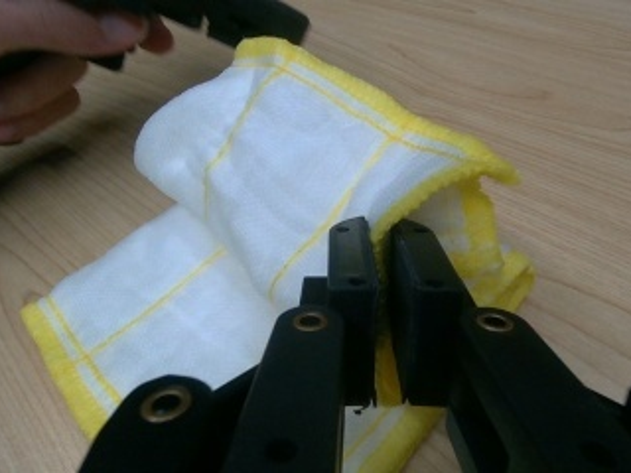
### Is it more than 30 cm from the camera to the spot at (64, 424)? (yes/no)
No

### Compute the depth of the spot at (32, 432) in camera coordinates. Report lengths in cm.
14.3 cm

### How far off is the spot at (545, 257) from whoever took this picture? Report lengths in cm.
15.2 cm

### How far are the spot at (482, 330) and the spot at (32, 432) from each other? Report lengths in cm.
14.9 cm

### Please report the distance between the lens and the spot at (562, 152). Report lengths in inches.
7.1 in

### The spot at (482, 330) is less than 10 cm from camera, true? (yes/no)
Yes

